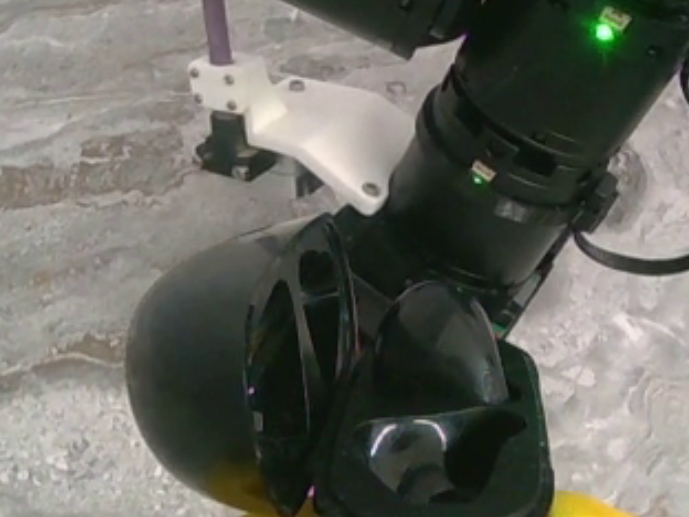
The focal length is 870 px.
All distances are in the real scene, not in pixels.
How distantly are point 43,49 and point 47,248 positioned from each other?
0.137m

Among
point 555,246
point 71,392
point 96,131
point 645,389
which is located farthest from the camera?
point 96,131

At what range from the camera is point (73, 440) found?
328mm

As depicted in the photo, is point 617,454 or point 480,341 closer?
point 480,341

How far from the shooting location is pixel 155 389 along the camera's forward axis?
0.080 metres

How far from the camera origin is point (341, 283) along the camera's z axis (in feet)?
0.277

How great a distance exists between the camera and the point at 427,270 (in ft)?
0.897

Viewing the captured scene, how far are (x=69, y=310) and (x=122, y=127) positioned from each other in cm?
11.5

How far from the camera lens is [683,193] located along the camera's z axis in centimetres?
51.2

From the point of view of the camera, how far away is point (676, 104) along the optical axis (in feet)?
1.901

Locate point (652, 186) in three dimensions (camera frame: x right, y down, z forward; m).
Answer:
(0.187, -0.043, 0.510)

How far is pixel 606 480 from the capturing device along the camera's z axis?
1.202 ft

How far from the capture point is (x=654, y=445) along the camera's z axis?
385 mm

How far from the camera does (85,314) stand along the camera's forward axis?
363 millimetres

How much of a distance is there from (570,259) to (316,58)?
19.1 centimetres

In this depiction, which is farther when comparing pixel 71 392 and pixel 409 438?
pixel 71 392

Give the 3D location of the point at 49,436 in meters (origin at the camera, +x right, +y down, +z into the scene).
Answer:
(-0.107, 0.064, 0.326)

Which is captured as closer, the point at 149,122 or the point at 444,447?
the point at 444,447

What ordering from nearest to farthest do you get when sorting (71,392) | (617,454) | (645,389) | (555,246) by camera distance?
(555,246) → (71,392) → (617,454) → (645,389)

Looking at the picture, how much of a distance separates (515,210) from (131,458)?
17.3 cm

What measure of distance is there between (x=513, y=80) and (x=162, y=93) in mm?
276

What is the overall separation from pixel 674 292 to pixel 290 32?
271mm

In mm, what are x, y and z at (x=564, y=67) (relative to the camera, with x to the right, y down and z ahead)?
(57, -49, 218)
